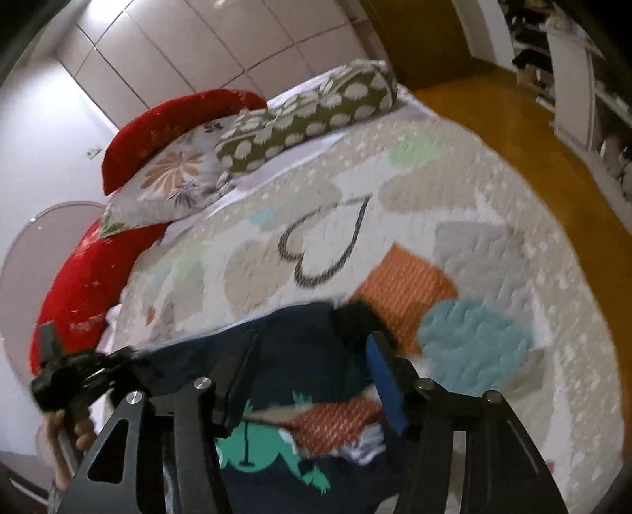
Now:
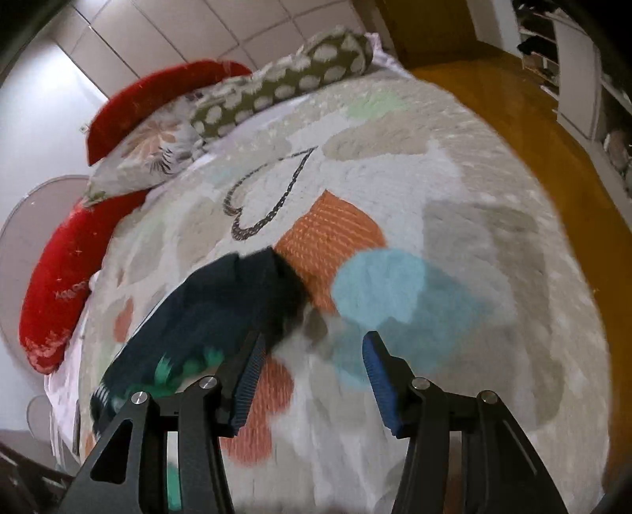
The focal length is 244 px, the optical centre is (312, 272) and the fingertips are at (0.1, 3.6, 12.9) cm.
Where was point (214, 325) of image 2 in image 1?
[303, 372]
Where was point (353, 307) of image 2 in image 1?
[437, 349]
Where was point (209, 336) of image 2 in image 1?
[298, 380]
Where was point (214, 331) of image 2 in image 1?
[303, 376]
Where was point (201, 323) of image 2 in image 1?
[286, 369]
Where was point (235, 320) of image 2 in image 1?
[326, 366]
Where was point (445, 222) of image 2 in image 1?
[501, 273]
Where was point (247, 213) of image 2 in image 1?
[310, 260]
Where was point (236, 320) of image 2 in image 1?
[327, 366]
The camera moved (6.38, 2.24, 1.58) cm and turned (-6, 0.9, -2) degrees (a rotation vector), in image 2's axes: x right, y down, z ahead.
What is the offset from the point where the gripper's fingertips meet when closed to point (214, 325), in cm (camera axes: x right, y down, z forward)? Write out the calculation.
Match in image 1: (303, 372)
Lens distortion: too large to triangulate
Depth by eye: about 16.2 cm
Right of the camera: about -7.0 cm
Down from the camera: about 3.8 cm
From the fingertips = (right, down, depth) - fingertips = (-7.0, 3.8, 16.2) - (0.1, 3.6, 12.9) = (-7.1, 0.2, 3.3) cm
Between the fingers? no
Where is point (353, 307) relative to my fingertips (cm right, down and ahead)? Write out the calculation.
Match in image 1: (437, 349)
Lens distortion: too large to triangulate
Depth by eye: about 14.7 cm
Right of the camera = (x - centre x) * depth / focal length = (353 - 312) * 14.7 / 244 = 2.5 cm
Down from the camera = (y - centre y) * depth / focal length = (307 - 272) * 14.7 / 244 = 2.1 cm
From the fingertips = (right, down, depth) - fingertips = (2.5, 2.1, 14.7) - (0.1, 3.6, 12.9) = (2.4, -1.5, 1.8) cm
Between the fingers? no
